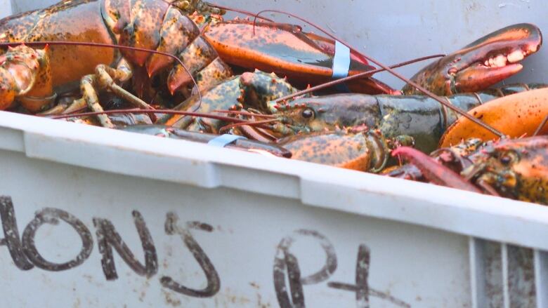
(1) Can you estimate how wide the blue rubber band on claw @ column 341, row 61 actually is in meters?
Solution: 0.015 metres
